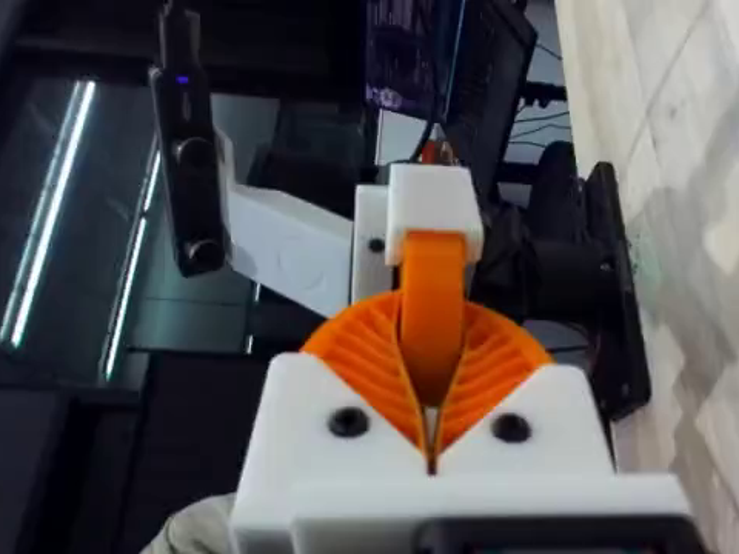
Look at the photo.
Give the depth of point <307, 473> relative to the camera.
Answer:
Looks like 4.3 inches.
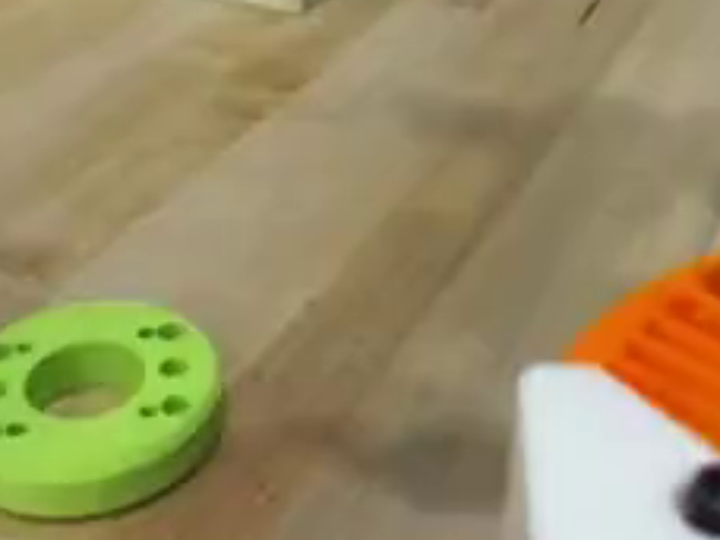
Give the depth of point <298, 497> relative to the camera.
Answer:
Looks like 14.7 inches.
